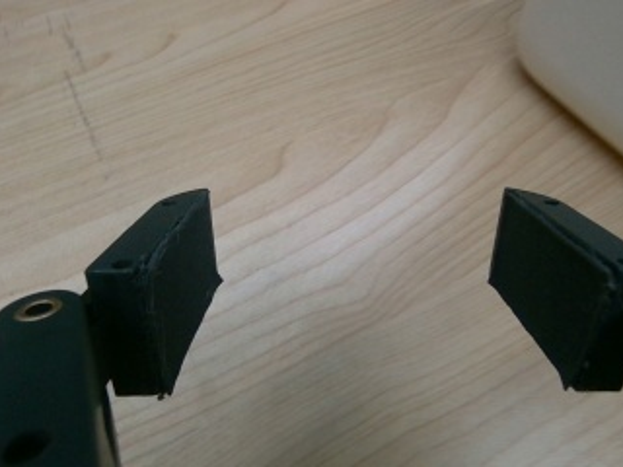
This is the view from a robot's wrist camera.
<question>I need the actual distance from point <583, 104> to point <374, 269>, not the on-screen one. Report lengths in centimetres. Roughly is fine.</question>
<answer>Roughly 12cm</answer>
<question>How far is point <331, 216> from where the picture was taken (centimetres)? Roughly is fine.</question>
<answer>Roughly 16cm</answer>
<question>Can you measure point <588, 176> to point <183, 253> (centimetres)? Roughly is fine.</question>
<answer>Roughly 17cm</answer>
<question>Camera distance of point <588, 176> (centimetres)? Roughly is fine.</question>
<answer>Roughly 17cm</answer>
<question>What's farther from the viewpoint: point <583, 104> or point <423, 283>?</question>
<answer>Point <583, 104></answer>
